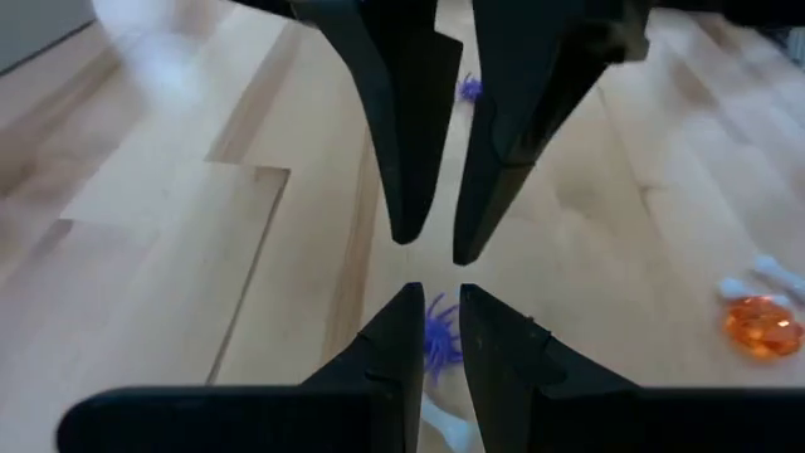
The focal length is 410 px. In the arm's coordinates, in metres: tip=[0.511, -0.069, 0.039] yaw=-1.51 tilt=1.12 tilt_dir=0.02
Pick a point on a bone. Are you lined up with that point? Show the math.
Bone: at (459, 429)
Spot straight below the gripper: (425, 367)
Gap right in the picture: about 0.010 m
Gap up in the picture: about -0.020 m
Picture right, in the arm's axes = (cos(yaw), sin(yaw)) = (cos(-1.51), sin(-1.51)) = (0.061, -0.998)
Picture up, in the arm's axes = (-sin(yaw), cos(yaw)) = (0.998, 0.061)
Move = gap right * picture right + gap up * picture up = 0.010 * (0.061, -0.998) + (-0.020) * (0.998, 0.061) = (-0.019, -0.011) m
Goal = tip + move = (0.511, -0.069) + (-0.019, -0.011) = (0.492, -0.080) m
Length of the move = sqrt((-0.019)^2 + (-0.011)^2) = 0.022 m
Lined up (within 0.02 m)? 0.022 >= 0.02, so no
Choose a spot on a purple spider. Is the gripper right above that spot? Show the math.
Purple spider: at (443, 354)
Spot straight below the gripper: (425, 367)
Gap right in the picture: about 0.006 m
Gap up in the picture: about 0.006 m
Picture right, in the arm's axes = (cos(yaw), sin(yaw)) = (cos(-1.51), sin(-1.51)) = (0.061, -0.998)
Picture up, in the arm's axes = (-sin(yaw), cos(yaw)) = (0.998, 0.061)
Move = gap right * picture right + gap up * picture up = 0.006 * (0.061, -0.998) + 0.006 * (0.998, 0.061) = (0.006, -0.006) m
Goal = tip + move = (0.511, -0.069) + (0.006, -0.006) = (0.517, -0.075) m
Length of the move = sqrt(0.006^2 + (-0.006)^2) = 0.008 m
Lined up (within 0.02 m)? 0.008 < 0.02, so yes
